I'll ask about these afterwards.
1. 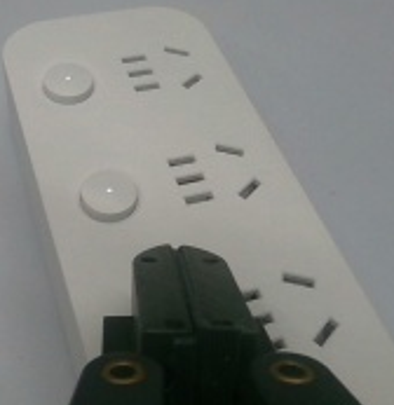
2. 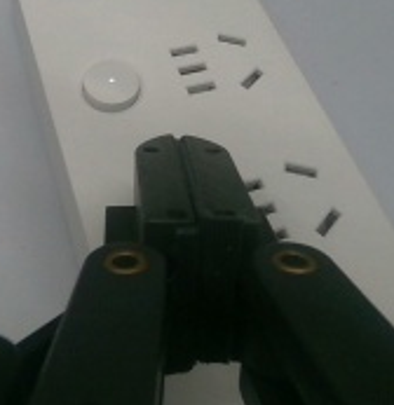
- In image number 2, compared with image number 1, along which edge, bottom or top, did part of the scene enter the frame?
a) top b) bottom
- b) bottom
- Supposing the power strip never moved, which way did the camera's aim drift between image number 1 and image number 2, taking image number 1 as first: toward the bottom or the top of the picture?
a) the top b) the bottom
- b) the bottom
